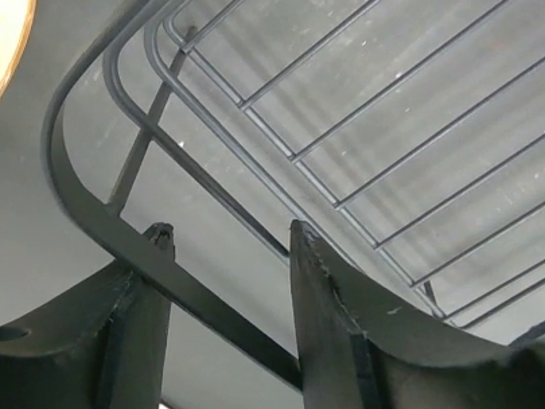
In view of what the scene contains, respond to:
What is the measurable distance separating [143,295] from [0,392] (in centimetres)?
5.3

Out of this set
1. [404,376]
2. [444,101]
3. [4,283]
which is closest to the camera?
[404,376]

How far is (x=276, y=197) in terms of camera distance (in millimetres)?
239

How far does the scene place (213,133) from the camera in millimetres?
216

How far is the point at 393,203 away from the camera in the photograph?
0.249 metres

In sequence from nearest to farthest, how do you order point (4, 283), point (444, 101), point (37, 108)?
point (37, 108) → point (444, 101) → point (4, 283)

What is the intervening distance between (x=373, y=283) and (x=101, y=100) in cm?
14.3

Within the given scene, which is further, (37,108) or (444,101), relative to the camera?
(444,101)

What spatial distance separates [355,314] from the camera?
3.39 inches

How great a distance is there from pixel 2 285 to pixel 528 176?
0.255 m

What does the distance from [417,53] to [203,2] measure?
86 mm

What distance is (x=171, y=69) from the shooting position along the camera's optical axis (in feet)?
0.647

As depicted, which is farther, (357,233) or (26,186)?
(357,233)

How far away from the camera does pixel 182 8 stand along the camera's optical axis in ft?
0.607

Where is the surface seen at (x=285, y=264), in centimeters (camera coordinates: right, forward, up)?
(0.6, 26.3, -2.9)

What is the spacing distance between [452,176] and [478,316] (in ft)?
0.330

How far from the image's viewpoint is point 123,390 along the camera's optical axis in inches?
3.23

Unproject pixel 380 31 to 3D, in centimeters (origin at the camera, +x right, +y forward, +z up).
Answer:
(4.1, 20.0, 6.6)

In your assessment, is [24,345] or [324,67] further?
[324,67]

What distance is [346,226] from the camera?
25.4 cm

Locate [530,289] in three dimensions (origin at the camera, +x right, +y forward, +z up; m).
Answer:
(0.138, 0.297, -0.045)

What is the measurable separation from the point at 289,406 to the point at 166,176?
0.592ft

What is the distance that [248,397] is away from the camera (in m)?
0.321
